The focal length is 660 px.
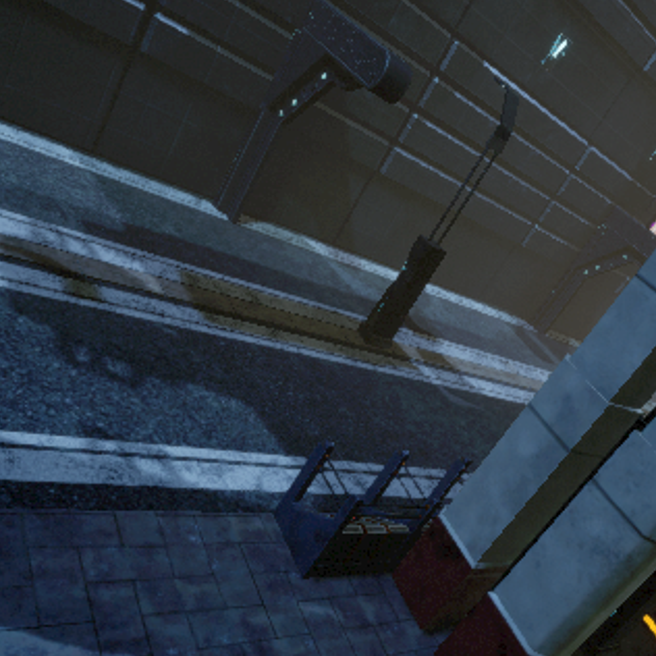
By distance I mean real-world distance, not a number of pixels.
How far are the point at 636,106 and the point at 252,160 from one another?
1194 centimetres

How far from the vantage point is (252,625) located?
6652 mm

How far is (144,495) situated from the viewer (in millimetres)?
7581

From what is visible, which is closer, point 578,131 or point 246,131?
point 246,131

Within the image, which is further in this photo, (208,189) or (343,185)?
(343,185)

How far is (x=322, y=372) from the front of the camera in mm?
12056

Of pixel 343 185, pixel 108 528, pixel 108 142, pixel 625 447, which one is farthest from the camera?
pixel 343 185

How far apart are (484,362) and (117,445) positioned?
11152mm

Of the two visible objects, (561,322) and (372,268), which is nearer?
(372,268)

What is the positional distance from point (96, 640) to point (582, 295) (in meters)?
21.8

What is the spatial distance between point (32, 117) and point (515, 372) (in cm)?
1223

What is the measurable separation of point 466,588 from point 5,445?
5.07 m

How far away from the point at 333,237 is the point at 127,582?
1301 centimetres

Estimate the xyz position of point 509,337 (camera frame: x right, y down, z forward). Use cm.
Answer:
(578, 32, 2032)

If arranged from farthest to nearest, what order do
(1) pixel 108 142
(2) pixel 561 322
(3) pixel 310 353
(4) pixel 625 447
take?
(2) pixel 561 322
(1) pixel 108 142
(3) pixel 310 353
(4) pixel 625 447

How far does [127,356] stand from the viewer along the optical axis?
31.8 feet

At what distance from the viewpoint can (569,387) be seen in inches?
258

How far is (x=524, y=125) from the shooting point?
18.3 m

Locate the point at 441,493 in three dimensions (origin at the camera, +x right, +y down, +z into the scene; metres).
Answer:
(1.65, 2.39, 9.24)

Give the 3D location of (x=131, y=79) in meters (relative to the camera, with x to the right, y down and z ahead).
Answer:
(-3.61, -4.72, 14.65)

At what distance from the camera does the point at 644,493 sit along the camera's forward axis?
221 inches

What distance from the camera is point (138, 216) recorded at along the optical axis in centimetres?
1375

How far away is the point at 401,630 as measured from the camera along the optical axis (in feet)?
24.5
